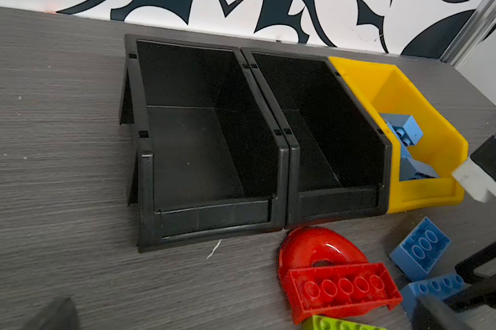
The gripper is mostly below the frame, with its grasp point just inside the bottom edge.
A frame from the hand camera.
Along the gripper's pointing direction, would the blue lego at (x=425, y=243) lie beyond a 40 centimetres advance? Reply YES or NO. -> NO
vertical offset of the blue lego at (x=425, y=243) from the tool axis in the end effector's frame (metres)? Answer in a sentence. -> For the arm to point straight at the blue lego at (x=425, y=243), its up/down shift in the gripper frame is 0.166 metres down.
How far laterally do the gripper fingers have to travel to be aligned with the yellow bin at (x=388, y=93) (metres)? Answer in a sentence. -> Seen from the wrist camera, the yellow bin at (x=388, y=93) is offset from the fingertips by 0.211 metres to the right.
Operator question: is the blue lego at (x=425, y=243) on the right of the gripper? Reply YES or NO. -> YES
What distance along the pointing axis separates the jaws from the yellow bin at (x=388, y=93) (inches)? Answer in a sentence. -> Looking down the gripper's axis, the fingertips are behind the yellow bin at (x=388, y=93) by 15.0 inches.
